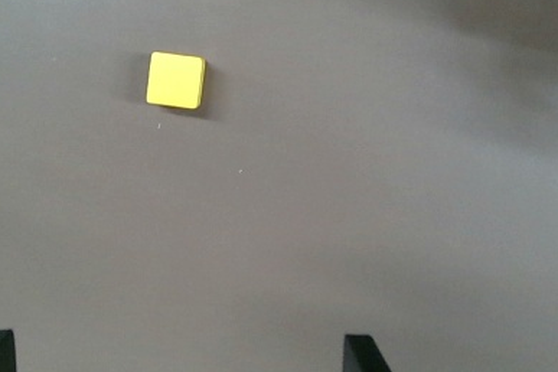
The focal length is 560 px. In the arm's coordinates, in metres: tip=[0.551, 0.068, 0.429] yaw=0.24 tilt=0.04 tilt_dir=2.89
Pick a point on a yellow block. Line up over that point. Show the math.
Yellow block: at (178, 74)
Going straight down, the gripper lands at: (223, 162)
Gap right in the image ≈ -0.041 m
Gap up in the image ≈ 0.092 m
Image right, in the arm's axes = (cos(yaw), sin(yaw)) = (cos(0.24), sin(0.24)) = (0.971, 0.238)
Image up, in the arm's axes = (-sin(yaw), cos(yaw)) = (-0.238, 0.971)
Move = gap right × image right + gap up × image up = -0.041 × (0.971, 0.238) + 0.092 × (-0.238, 0.971) = (-0.062, 0.080) m
New position = tip + move = (0.551, 0.068) + (-0.062, 0.080) = (0.489, 0.148) m
Distance to move = √((-0.062)² + 0.080²) = 0.101 m
Lined up before the move (within 0.02 m)? 0.101 ≥ 0.02, so no
